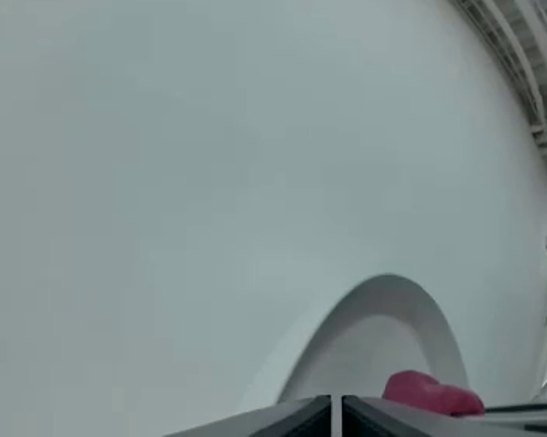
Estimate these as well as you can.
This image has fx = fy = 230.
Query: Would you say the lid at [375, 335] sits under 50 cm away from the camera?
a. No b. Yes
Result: b.
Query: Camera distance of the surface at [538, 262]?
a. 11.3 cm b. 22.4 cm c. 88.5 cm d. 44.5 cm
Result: c.
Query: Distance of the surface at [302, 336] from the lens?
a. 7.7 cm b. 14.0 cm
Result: b.
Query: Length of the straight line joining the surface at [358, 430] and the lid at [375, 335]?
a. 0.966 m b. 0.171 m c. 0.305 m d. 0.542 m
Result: b.
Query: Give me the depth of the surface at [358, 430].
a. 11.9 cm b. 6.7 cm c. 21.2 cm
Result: b.
